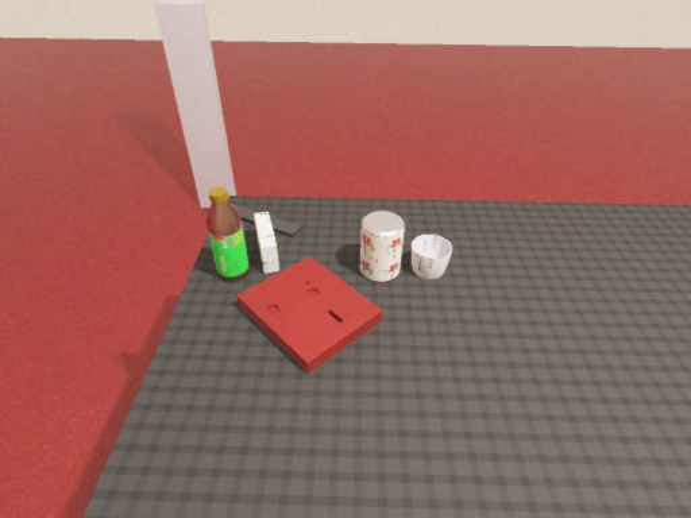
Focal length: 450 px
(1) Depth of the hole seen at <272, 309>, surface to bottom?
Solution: Around 0.5 centimetres
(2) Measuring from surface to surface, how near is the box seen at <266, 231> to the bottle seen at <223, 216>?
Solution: Around 2.6 centimetres
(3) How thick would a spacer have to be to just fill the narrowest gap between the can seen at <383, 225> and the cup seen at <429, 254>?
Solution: Around 1.9 centimetres
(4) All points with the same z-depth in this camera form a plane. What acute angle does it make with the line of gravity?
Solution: Around 39°
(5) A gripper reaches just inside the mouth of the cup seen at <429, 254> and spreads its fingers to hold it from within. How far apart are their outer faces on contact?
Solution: Around 6.9 centimetres
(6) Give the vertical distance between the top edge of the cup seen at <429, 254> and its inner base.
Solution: Around 4.8 centimetres
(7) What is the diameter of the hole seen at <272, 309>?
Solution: Around 2.2 centimetres
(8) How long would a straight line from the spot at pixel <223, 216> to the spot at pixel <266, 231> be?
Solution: Around 11.3 centimetres
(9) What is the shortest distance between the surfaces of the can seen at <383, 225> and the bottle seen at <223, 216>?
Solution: Around 20.6 centimetres
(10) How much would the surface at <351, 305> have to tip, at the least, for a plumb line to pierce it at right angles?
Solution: Around 0°
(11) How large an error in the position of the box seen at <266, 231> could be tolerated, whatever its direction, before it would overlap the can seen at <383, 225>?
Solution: Around 15.0 centimetres
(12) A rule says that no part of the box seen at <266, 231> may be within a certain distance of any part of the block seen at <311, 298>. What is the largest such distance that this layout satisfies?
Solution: Around 2.8 centimetres
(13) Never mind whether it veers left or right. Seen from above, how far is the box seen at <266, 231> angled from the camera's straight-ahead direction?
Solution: Around 16°
